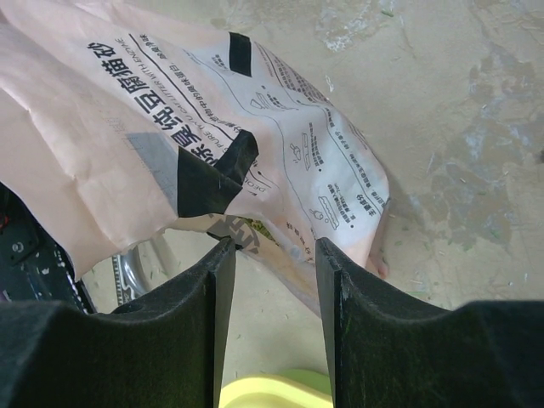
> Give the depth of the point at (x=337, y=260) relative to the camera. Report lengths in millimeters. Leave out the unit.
112
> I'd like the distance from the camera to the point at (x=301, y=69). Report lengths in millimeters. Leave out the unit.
339
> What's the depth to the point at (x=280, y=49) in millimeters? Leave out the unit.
345
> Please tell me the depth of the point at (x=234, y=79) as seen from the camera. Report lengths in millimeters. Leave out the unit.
208
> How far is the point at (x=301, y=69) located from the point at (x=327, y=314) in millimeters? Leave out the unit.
289
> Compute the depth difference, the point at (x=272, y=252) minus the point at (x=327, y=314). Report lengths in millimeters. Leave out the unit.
64
